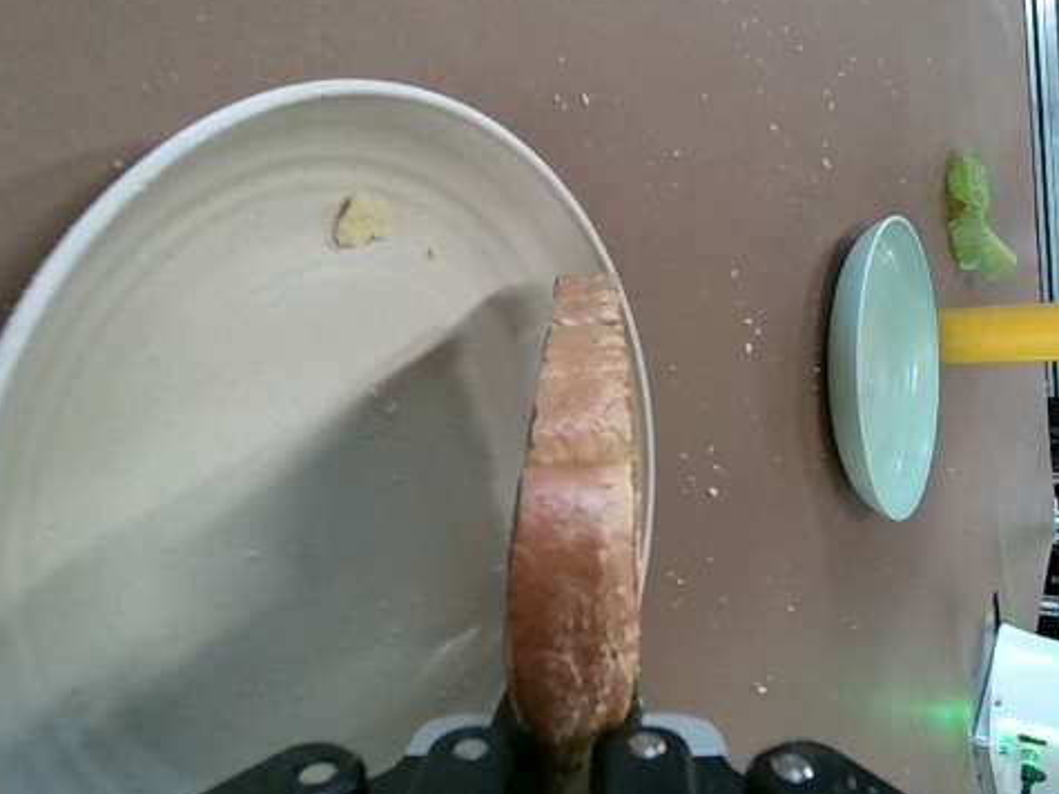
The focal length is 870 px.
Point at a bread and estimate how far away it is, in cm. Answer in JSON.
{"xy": [571, 587], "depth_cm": 11.9}
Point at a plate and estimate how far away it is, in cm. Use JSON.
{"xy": [239, 456], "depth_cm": 19.0}
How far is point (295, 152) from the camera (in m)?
0.20
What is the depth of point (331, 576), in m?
0.21
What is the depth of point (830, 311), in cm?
52.5
